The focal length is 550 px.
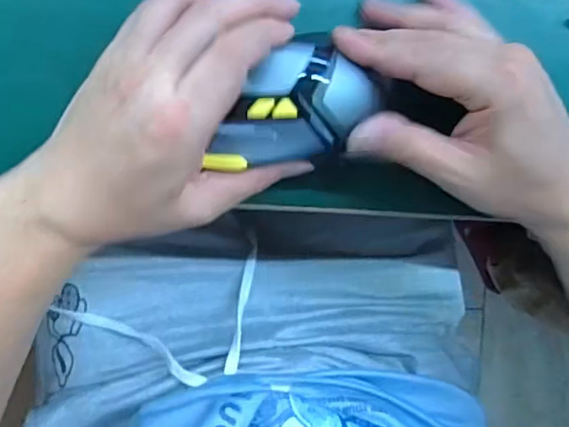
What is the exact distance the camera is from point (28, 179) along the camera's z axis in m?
0.27

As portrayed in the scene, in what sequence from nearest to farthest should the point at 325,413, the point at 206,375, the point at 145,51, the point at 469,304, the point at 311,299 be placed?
the point at 145,51
the point at 325,413
the point at 206,375
the point at 311,299
the point at 469,304

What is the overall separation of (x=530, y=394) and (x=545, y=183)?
103.7 centimetres

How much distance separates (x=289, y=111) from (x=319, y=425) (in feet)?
0.66

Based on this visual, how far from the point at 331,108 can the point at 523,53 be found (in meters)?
0.10

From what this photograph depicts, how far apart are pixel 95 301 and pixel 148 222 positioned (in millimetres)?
223

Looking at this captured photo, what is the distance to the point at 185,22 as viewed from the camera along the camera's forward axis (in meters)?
0.24

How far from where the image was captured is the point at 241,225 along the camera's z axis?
1.635ft

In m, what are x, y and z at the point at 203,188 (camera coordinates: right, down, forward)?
(-0.042, -0.014, 0.285)

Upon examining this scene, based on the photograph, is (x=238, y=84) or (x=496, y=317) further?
(x=496, y=317)

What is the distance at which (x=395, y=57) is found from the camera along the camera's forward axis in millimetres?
262

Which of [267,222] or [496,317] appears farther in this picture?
[496,317]

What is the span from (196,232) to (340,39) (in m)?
0.28

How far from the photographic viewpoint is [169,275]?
18.78 inches

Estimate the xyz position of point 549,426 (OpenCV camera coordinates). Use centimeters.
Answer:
(53.8, 42.7, 115.7)

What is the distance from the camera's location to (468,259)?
43.01 inches

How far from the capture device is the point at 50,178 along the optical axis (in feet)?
0.88

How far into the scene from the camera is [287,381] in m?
0.40

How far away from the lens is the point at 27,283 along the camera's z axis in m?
0.27

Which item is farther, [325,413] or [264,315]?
[264,315]

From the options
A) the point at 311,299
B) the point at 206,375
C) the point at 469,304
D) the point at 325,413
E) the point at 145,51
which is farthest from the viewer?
the point at 469,304

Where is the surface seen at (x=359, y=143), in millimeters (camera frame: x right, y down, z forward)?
(38, -36, 271)
